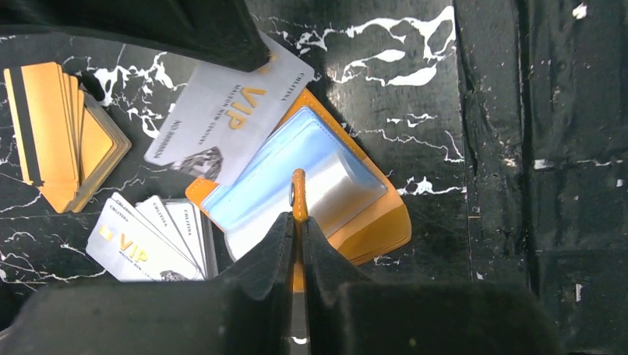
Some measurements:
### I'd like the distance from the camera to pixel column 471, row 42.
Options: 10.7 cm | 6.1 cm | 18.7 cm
18.7 cm

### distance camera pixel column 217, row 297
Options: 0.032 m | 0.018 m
0.032 m

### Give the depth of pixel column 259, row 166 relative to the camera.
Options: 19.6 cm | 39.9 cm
19.6 cm

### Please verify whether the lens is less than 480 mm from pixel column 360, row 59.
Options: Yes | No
Yes

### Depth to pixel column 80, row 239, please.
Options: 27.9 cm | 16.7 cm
27.9 cm

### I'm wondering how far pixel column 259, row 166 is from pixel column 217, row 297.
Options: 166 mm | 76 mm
166 mm

